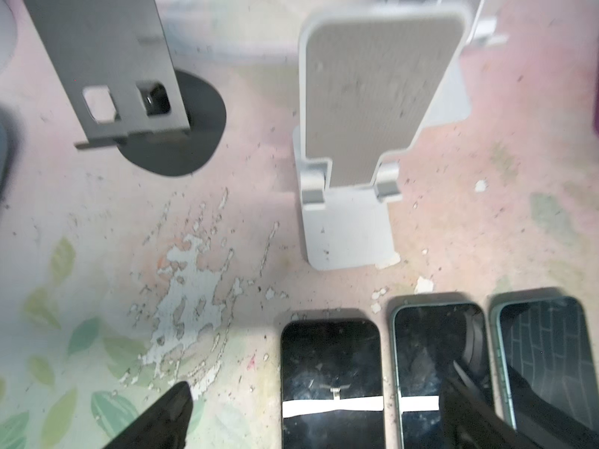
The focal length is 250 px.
Which of the spot at (x=531, y=123) or the spot at (x=163, y=400) is the shorter distance from the camera?
The spot at (x=163, y=400)
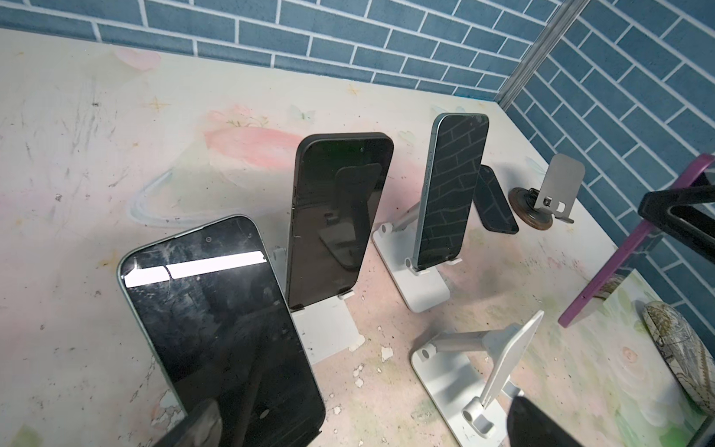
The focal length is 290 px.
Which of the spot at (x=171, y=8) or the spot at (x=116, y=328) is the shorter distance from the camera?
The spot at (x=116, y=328)
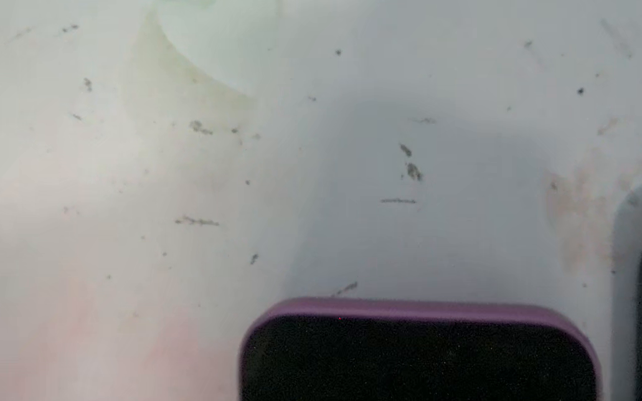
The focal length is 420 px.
Which of the spot at (x=387, y=153) or the spot at (x=10, y=317) is the shorter distance from the camera?
The spot at (x=387, y=153)
